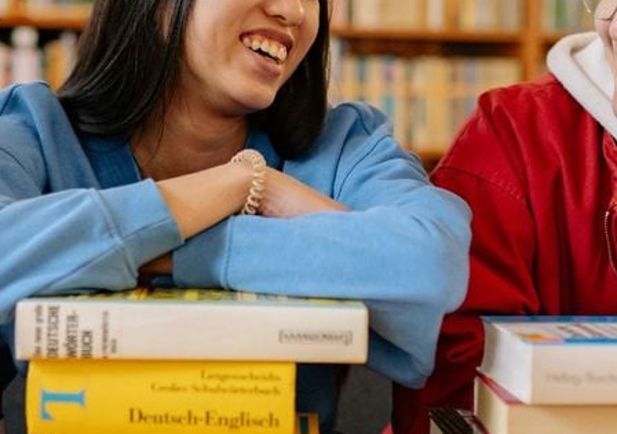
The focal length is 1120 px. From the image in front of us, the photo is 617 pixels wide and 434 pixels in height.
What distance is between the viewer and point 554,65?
1408 mm

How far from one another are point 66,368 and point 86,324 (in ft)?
0.15

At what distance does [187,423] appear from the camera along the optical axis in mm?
916

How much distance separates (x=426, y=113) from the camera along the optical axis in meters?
3.92

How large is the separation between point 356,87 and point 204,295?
2941 mm

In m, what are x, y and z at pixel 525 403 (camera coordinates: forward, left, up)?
(0.92, -0.17, -0.15)

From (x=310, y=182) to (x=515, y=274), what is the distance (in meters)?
0.25

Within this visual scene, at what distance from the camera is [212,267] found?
1.01m

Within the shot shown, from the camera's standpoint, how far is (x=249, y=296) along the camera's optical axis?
3.16 feet

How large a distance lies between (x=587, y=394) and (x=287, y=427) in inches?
9.5

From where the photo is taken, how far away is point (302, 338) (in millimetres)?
898

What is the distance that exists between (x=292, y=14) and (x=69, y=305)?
0.52m

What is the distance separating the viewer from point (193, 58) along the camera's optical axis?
4.17ft

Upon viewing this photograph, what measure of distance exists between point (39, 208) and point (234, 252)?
0.58ft

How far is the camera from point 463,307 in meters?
1.20

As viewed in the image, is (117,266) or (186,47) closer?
(117,266)

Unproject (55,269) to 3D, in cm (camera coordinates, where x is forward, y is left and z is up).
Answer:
(93, 21, -4)

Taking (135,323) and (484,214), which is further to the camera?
(484,214)

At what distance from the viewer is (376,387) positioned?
1.29 m

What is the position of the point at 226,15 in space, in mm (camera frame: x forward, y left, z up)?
(1240, 92, 224)

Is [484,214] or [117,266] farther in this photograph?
[484,214]
